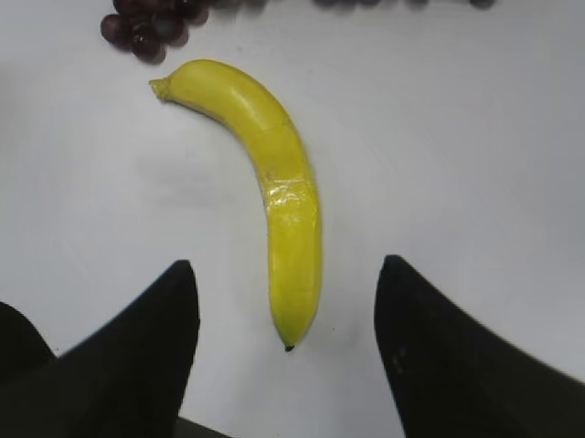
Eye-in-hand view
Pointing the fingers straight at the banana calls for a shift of 41 millimetres to the left and 25 millimetres up.
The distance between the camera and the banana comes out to 264 millimetres.
